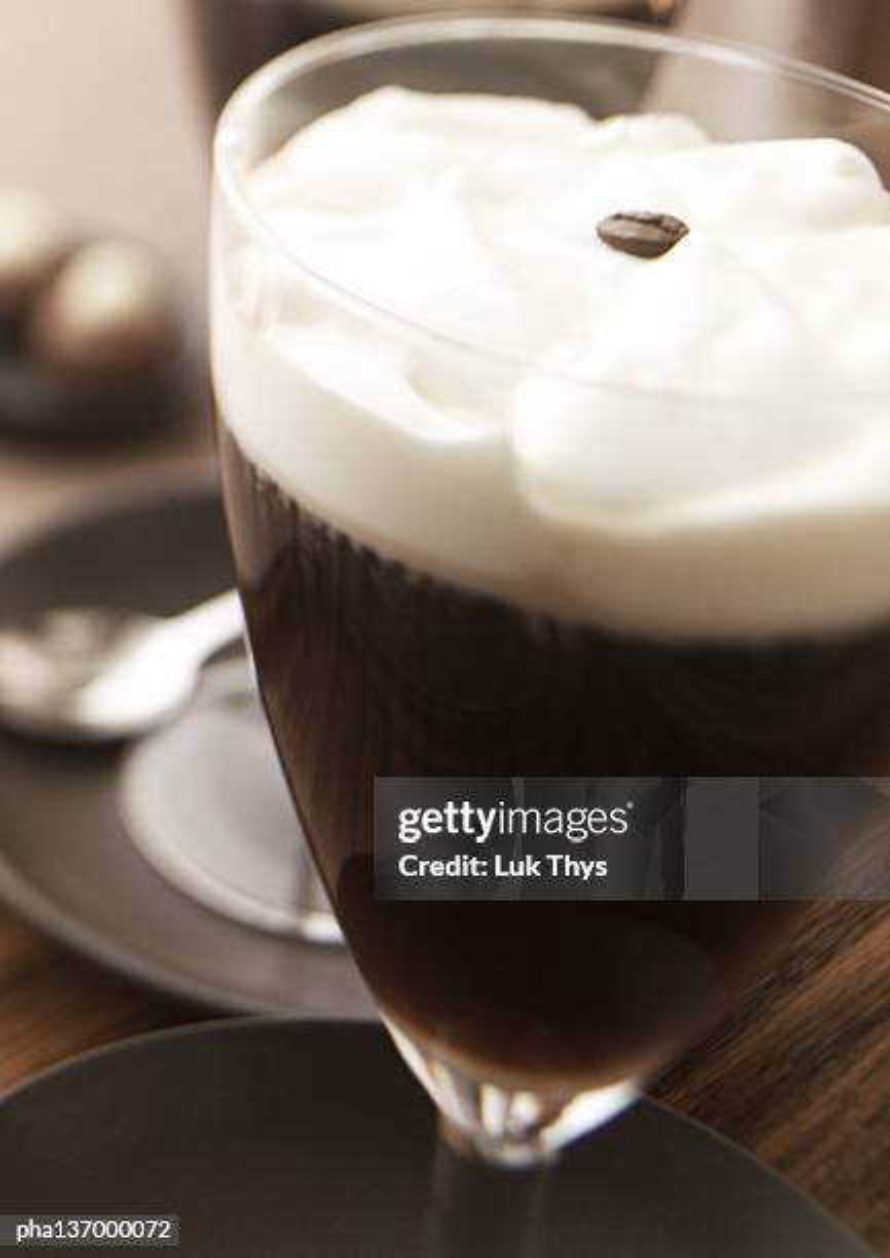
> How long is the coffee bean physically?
1.1 centimeters.
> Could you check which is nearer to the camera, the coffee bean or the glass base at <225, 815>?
The coffee bean.
